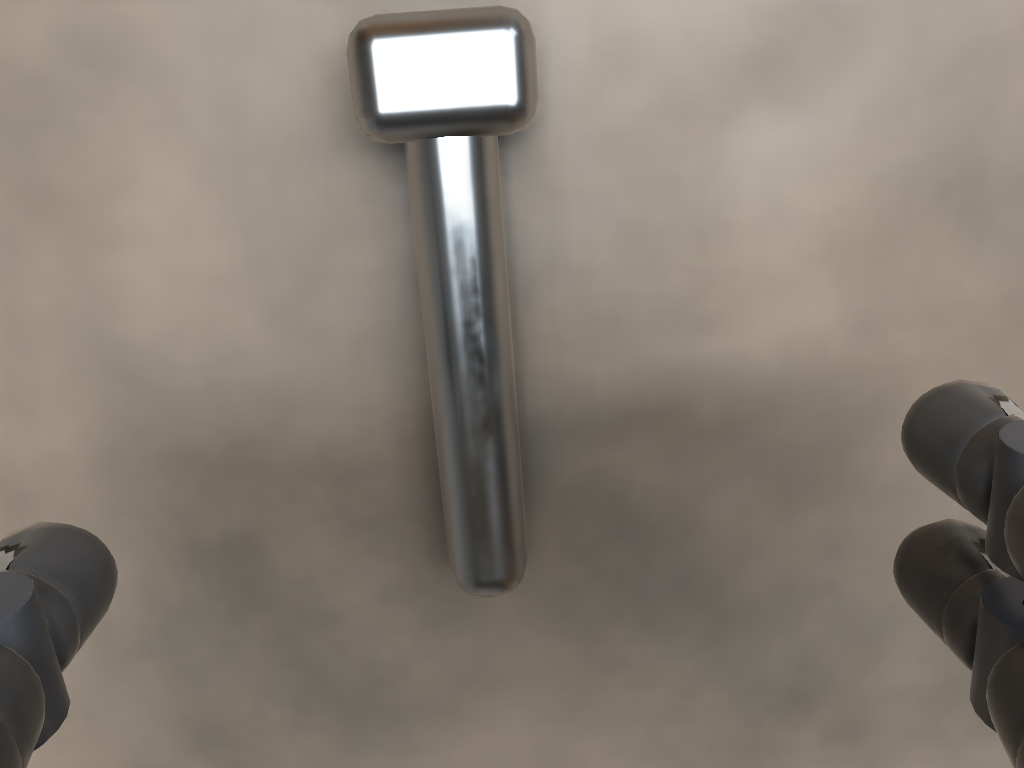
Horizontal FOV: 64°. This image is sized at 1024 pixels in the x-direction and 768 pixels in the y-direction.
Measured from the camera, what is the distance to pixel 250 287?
0.573 ft

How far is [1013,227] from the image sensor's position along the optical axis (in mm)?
175

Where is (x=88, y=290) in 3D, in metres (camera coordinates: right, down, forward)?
(-0.090, -0.020, 0.174)

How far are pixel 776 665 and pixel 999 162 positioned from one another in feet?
0.42

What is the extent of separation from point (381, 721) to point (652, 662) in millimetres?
71

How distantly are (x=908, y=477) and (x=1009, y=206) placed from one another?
6.4cm

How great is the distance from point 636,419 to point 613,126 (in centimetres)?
6.4

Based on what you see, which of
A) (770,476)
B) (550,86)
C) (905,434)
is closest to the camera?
(905,434)

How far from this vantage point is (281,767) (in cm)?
21.3

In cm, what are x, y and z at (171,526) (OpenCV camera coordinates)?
(-8.0, 3.3, 19.1)

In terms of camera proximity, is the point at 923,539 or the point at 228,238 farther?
the point at 228,238

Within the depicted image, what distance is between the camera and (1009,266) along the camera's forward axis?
17.7 centimetres

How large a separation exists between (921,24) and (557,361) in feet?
0.33

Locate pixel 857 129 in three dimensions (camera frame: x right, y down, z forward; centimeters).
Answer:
(7.1, -5.2, 16.8)

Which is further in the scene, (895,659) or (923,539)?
(895,659)

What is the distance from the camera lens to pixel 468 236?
155 millimetres

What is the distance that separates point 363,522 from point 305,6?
11.1 centimetres

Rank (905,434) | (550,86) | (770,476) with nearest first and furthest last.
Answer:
(905,434) → (550,86) → (770,476)

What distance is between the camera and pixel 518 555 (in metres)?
0.18

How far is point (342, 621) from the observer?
0.656 ft

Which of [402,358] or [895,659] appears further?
[895,659]

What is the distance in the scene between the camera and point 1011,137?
16.9cm

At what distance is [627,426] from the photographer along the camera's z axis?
186 mm
